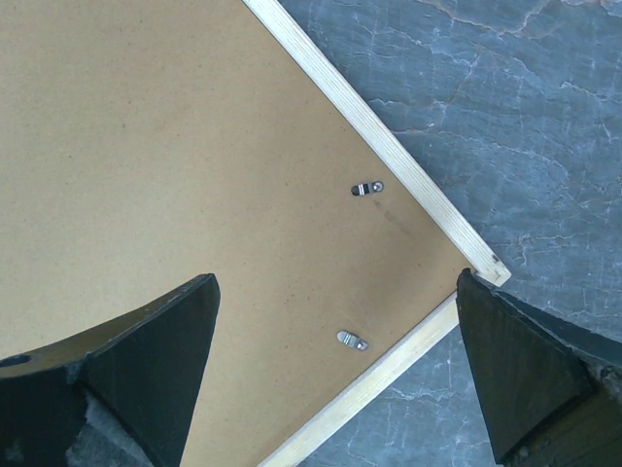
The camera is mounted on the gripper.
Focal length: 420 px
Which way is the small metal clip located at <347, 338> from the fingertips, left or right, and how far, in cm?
Laterally, the small metal clip located at <347, 338> lies away from the gripper tips by 0.6 centimetres right.
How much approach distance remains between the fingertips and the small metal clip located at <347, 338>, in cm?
The fingertips would come level with the small metal clip located at <347, 338> after a forward move of 4.7 centimetres.
